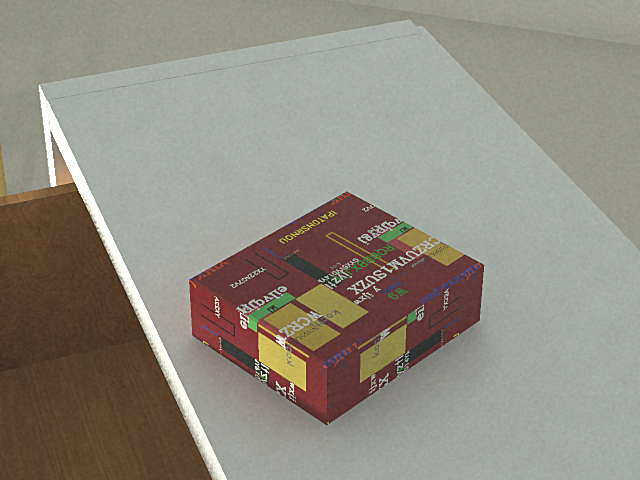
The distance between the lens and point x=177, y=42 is 405.8 centimetres.
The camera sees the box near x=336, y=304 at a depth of 53.8 centimetres.
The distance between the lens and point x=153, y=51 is 401.5 centimetres.
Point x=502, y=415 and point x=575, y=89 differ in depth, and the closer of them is point x=502, y=415.
